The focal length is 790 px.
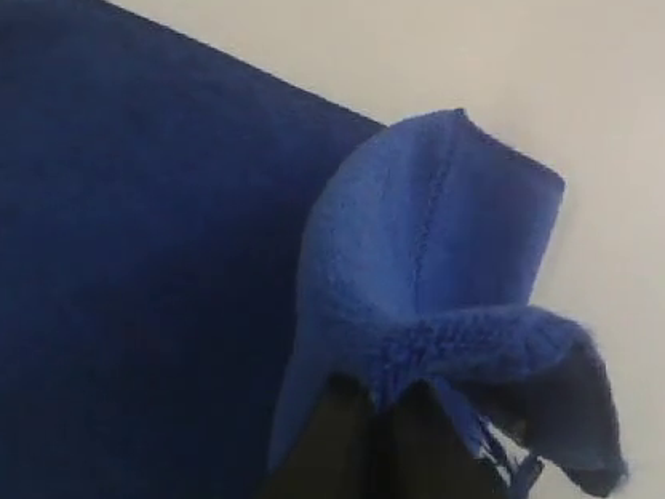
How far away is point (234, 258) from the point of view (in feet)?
1.011

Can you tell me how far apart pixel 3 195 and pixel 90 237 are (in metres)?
0.035

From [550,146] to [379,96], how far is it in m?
0.081

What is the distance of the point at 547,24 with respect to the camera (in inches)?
14.20

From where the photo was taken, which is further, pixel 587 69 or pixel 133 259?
pixel 587 69

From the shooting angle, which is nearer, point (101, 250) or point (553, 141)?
point (101, 250)

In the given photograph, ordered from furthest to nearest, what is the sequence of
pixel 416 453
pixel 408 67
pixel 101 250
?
pixel 408 67 → pixel 101 250 → pixel 416 453

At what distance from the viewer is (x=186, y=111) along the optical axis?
1.075ft

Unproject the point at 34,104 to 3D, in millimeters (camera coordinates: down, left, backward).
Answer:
(-57, 117, -317)

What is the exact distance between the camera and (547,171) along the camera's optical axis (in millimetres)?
344

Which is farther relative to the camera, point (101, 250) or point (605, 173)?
point (605, 173)

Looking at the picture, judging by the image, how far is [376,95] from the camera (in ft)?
1.133

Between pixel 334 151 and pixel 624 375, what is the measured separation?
157mm

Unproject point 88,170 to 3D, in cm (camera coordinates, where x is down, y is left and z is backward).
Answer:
(-3.1, 9.4, -31.2)

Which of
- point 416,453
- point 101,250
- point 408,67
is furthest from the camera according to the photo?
point 408,67

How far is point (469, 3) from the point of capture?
1.174ft

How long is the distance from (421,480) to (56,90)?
27.8 centimetres

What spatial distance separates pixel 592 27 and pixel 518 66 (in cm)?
4.2

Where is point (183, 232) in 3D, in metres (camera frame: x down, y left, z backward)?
(-0.007, 0.058, -0.309)

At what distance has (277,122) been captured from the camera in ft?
1.092

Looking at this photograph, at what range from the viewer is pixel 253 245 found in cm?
31.1

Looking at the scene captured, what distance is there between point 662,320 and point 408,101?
0.148m

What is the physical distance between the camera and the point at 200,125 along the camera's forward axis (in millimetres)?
326
